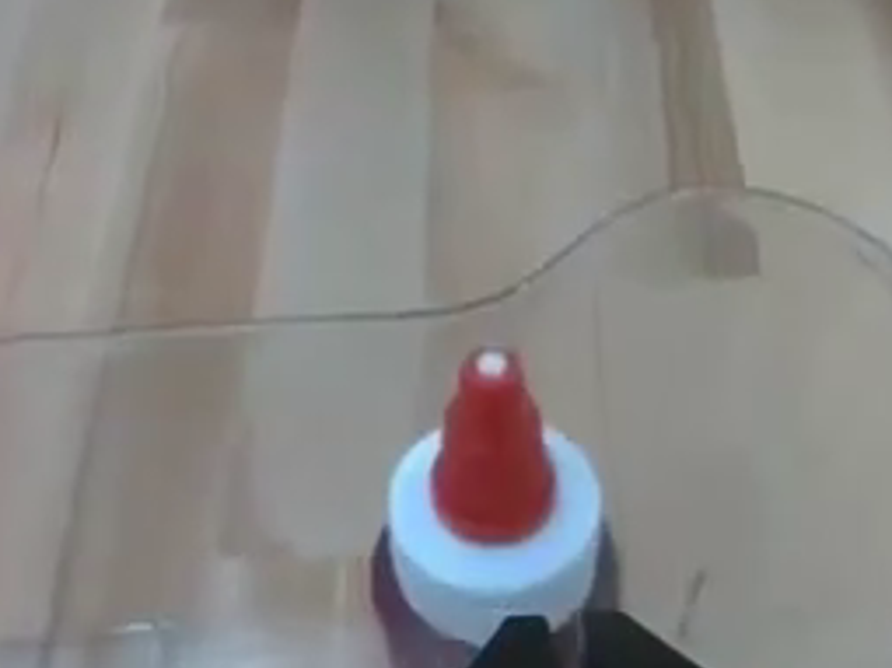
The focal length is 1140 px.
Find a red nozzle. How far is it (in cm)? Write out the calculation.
Pixel: (491, 463)
Opposite edges: (442, 447), (543, 447)
Apparent span = 543 - 442 = 101 px
Actual span ≈ 1.1 cm
Distance = focal length * actual span / apparent span = 1140 * 1.1 / 101 = 12.4 cm
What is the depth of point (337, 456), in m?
0.267
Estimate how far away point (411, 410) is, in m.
0.274
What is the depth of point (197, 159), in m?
0.326
